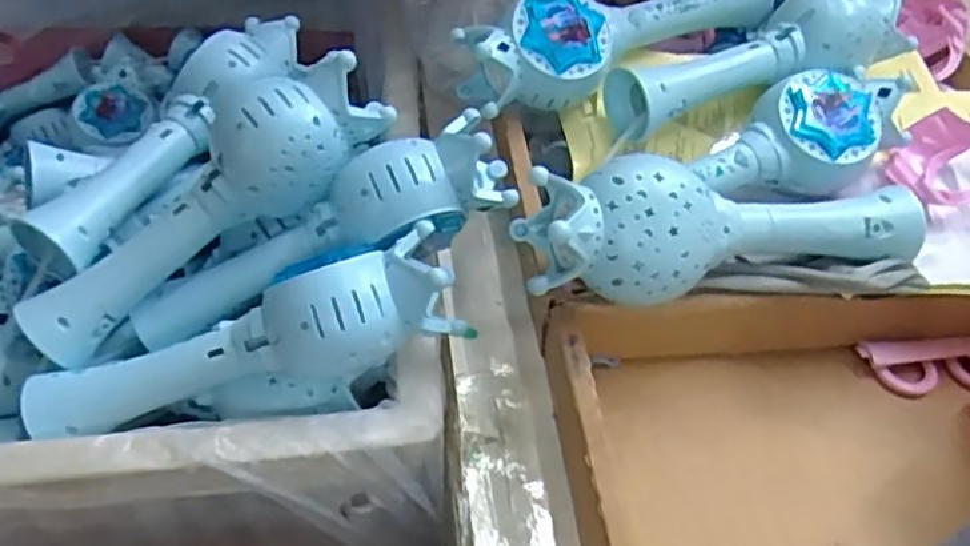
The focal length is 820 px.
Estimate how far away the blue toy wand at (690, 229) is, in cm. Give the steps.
Opposite edges: (510, 229), (926, 229)
True span ≈ 22.5 cm
Span in pixels = 926 - 510 = 416 px
Distance = focal length * true span / span in pixels = 820 * 22.5 / 416 = 44.4 cm
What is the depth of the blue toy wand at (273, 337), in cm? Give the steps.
Opposite edges: (28, 438), (446, 271)
True span ≈ 24.6 cm
Span in pixels = sqrt((446 - 28)^2 + (438 - 271)^2) = 450 px
Distance = focal length * true span / span in pixels = 820 * 24.6 / 450 = 44.8 cm
